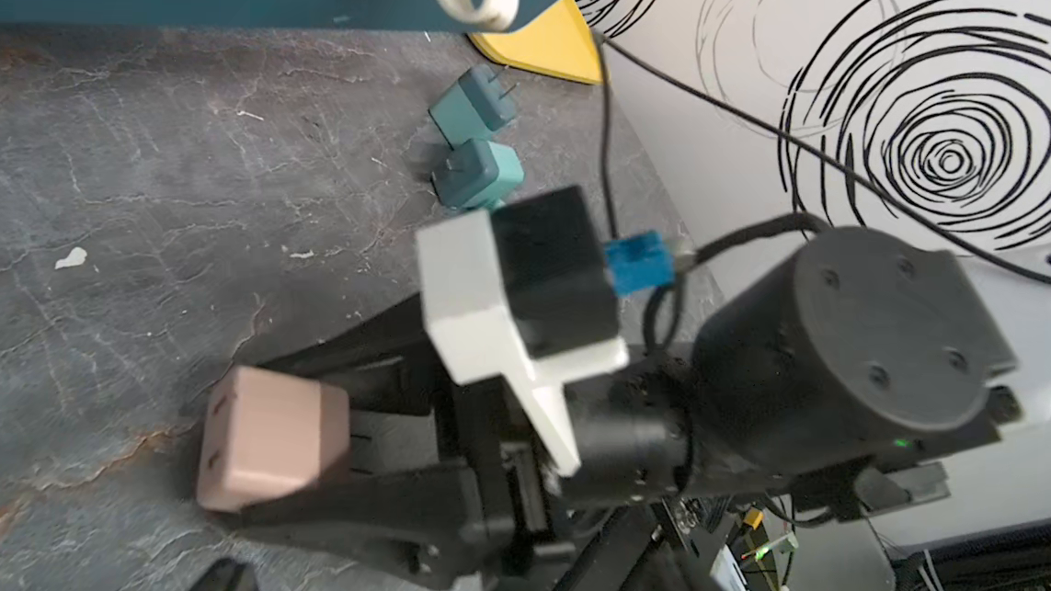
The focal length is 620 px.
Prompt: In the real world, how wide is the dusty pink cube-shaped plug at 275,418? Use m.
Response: 0.048 m

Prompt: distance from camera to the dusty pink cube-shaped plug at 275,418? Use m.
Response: 0.209 m

